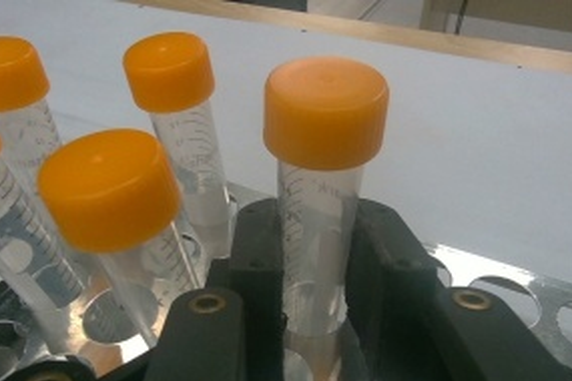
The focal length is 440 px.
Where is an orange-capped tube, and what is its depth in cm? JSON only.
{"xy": [107, 185], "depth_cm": 6.5}
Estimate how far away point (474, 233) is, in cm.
23.8
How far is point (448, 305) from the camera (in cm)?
7.3
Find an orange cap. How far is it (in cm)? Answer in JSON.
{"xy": [326, 91], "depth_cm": 6.4}
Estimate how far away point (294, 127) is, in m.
0.065
